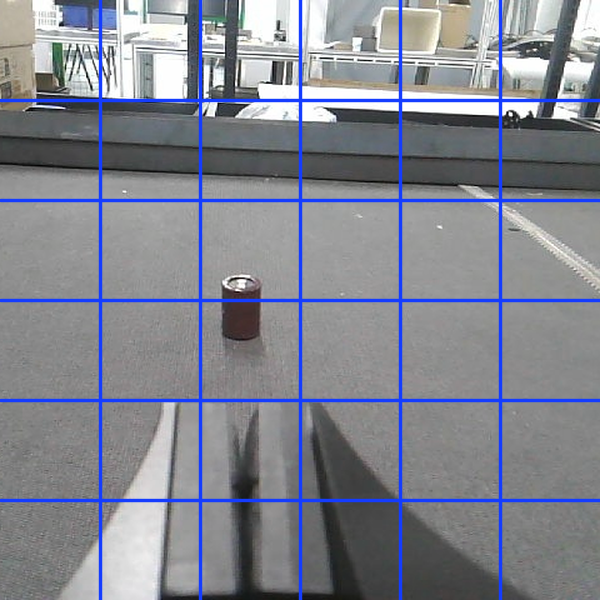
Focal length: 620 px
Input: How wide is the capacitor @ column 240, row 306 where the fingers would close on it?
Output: I'd estimate 1.1 inches.
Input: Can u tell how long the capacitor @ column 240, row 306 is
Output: Best guess, 2.0 inches.
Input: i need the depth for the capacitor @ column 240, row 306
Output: The camera is 17.6 inches from the capacitor @ column 240, row 306.
